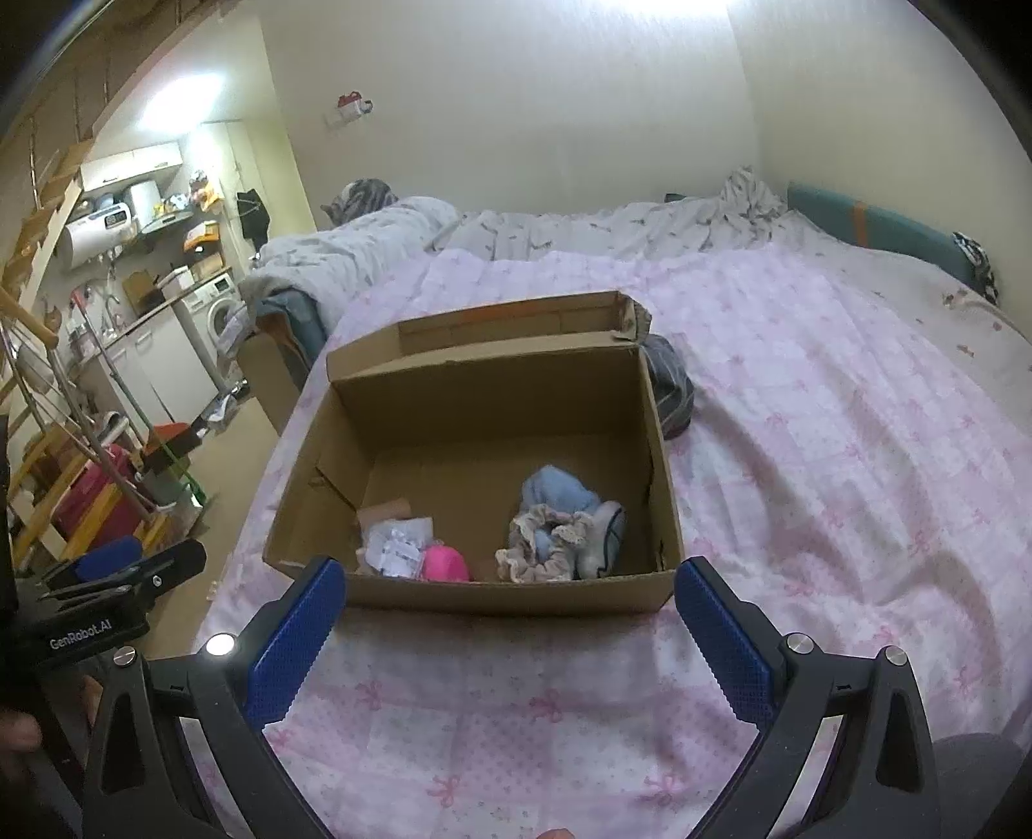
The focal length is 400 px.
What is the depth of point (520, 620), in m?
0.263
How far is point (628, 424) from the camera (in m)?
0.358
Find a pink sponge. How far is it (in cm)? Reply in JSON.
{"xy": [442, 563], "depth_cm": 28.2}
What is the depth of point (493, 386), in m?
0.337
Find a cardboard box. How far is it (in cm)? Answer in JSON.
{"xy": [442, 412], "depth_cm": 36.7}
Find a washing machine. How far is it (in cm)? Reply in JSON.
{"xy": [202, 313], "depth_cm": 203.2}
